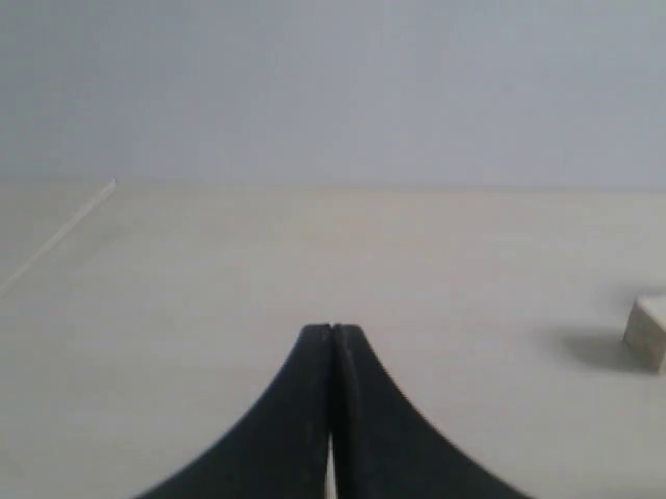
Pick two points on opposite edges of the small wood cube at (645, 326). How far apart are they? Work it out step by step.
Actual size ≈ 5.6 cm
Edge pixels: (645, 297), (645, 365)
Apparent size = 365 - 297 = 68 px
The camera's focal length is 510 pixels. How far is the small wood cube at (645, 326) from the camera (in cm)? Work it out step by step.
Distance = focal length × actual size / apparent size = 510 × 5.6 / 68 = 42.0 cm
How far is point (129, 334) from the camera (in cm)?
46.9
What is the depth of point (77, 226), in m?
0.67
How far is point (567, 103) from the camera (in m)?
0.62
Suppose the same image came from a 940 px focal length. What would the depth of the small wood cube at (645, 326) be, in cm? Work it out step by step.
Distance = focal length × actual size / apparent size = 940 × 5.6 / 68 = 77.4 cm
